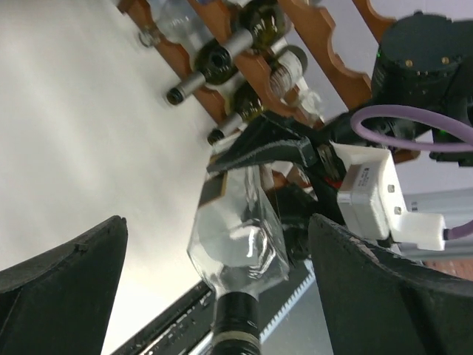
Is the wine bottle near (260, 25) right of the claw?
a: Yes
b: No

a

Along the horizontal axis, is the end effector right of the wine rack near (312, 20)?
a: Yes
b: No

b

